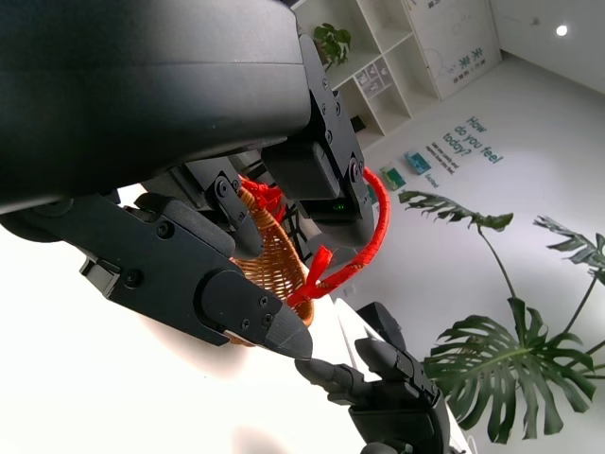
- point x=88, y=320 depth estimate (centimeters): 26
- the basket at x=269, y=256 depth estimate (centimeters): 48
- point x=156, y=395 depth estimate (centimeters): 27
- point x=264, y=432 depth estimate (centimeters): 35
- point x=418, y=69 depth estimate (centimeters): 373
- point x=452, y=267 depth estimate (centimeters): 281
